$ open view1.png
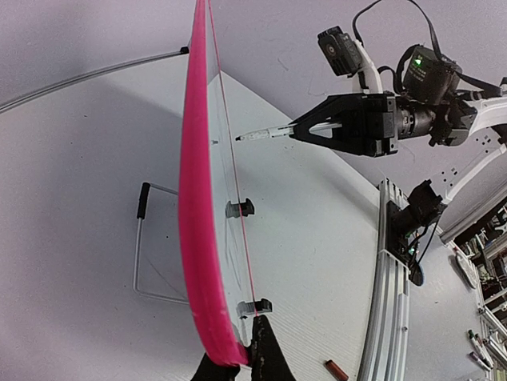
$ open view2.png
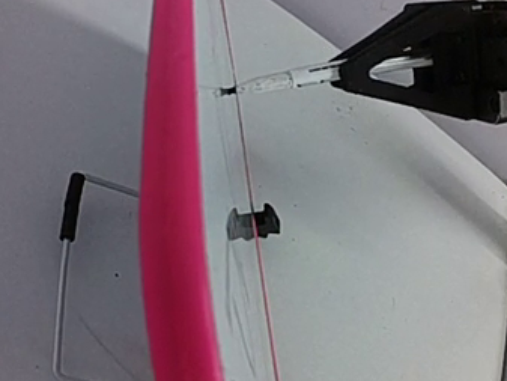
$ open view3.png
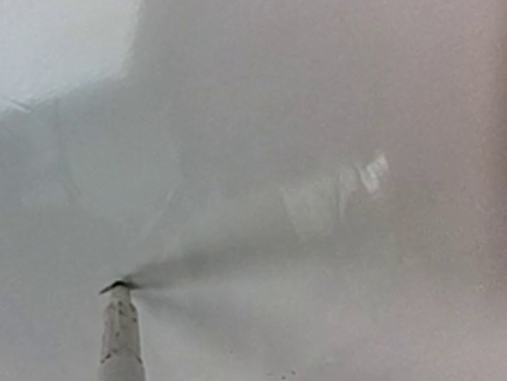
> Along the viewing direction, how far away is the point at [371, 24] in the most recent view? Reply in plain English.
The camera is separated from the point at [371, 24] in the most recent view by 111 mm.
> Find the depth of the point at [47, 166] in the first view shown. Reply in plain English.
The point at [47, 166] in the first view shown sits 304 mm from the camera.
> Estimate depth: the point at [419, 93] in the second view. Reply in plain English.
The depth at the point at [419, 93] in the second view is 265 mm.
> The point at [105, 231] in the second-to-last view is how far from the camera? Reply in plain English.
Relative to the camera, the point at [105, 231] in the second-to-last view sits at a depth of 367 mm.
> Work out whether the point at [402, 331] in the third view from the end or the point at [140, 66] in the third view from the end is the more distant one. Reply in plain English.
For the point at [402, 331] in the third view from the end versus the point at [140, 66] in the third view from the end, the deeper object is the point at [140, 66] in the third view from the end.
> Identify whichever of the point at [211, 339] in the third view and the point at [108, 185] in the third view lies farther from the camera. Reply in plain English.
Comparing the point at [211, 339] in the third view with the point at [108, 185] in the third view, the object at greater depth is the point at [211, 339] in the third view.
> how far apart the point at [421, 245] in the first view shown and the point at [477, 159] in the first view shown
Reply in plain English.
The distance of the point at [421, 245] in the first view shown from the point at [477, 159] in the first view shown is about 312 mm.
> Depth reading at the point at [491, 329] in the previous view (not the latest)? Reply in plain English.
The point at [491, 329] in the previous view (not the latest) sits 494 mm from the camera.
